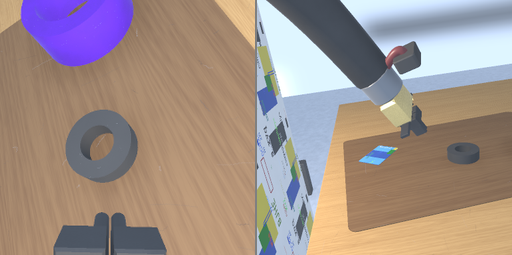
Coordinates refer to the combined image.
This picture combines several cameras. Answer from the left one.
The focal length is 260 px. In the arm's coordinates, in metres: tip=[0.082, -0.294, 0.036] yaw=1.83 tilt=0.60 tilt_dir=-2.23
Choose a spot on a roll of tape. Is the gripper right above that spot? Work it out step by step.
Roll of tape: at (85, 139)
Spot straight below the gripper: (146, 235)
Offset right in the picture ≈ -0.050 m
Offset up in the picture ≈ 0.083 m
Picture right, in the arm's axes = (cos(yaw), sin(yaw)) = (cos(1.83), sin(1.83)) = (-0.256, 0.967)
Picture up, in the arm's axes = (-sin(yaw), cos(yaw)) = (-0.967, -0.256)
Move = offset right * picture right + offset up * picture up = -0.050 * (-0.256, 0.967) + 0.083 * (-0.967, -0.256) = (-0.067, -0.070) m
New position = tip + move = (0.082, -0.294) + (-0.067, -0.070) = (0.015, -0.364) m
Length of the move = sqrt((-0.067)^2 + (-0.070)^2) = 0.097 m
Lined up (within 0.02 m)? 0.097 >= 0.02, so no
